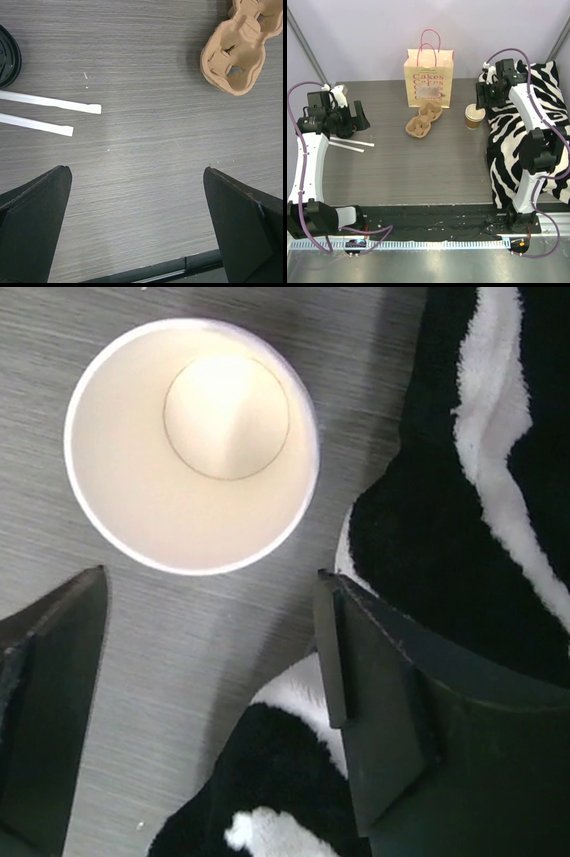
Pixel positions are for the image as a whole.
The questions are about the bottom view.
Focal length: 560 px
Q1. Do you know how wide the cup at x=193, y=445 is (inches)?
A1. 3.4in or so.

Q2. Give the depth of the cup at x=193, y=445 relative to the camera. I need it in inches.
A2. The camera is 10.9in from the cup at x=193, y=445.

